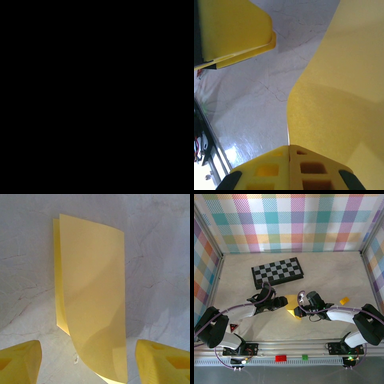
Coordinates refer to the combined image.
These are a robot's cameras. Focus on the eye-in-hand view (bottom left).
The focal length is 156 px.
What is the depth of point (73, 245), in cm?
14.1
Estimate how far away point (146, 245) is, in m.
0.222
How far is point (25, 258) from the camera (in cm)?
11.9
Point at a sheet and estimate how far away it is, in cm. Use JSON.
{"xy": [93, 308], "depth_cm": 15.9}
